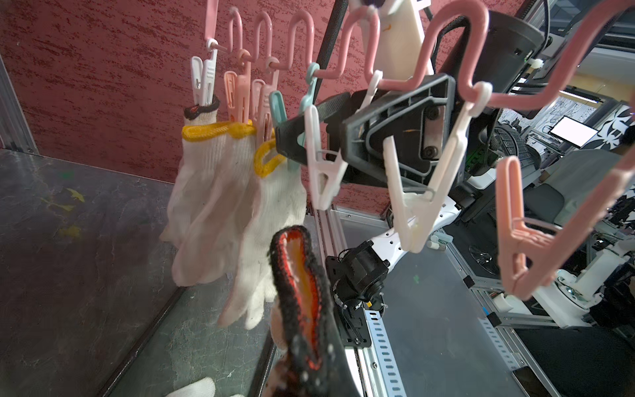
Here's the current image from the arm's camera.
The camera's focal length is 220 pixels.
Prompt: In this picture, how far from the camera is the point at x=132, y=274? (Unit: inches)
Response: 16 in

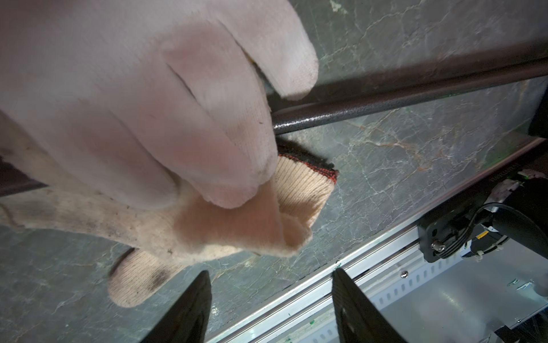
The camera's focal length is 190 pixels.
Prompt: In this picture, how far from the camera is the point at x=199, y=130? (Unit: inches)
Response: 3 in

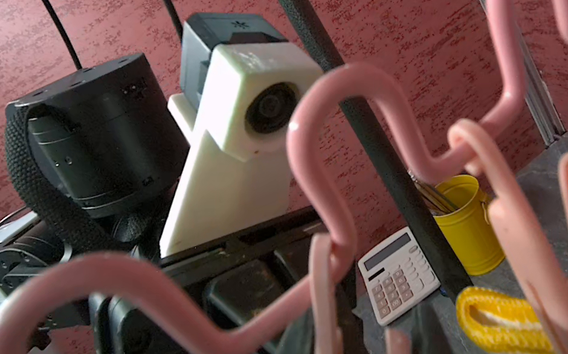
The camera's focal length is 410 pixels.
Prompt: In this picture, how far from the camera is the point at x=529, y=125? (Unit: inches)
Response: 30 in

